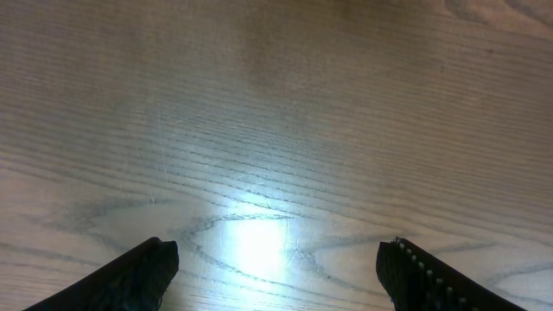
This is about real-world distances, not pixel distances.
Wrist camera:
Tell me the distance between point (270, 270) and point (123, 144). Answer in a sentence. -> It's about 17.1 centimetres.
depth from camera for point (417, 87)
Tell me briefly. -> About 21.8 centimetres from the camera.
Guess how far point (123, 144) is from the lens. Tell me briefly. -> Approximately 22.0 centimetres.
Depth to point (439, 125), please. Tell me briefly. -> 22.9 centimetres from the camera.
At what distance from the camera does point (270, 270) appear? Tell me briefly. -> 26.5 centimetres.
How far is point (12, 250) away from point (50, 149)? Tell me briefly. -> Somewhere around 10.8 centimetres.
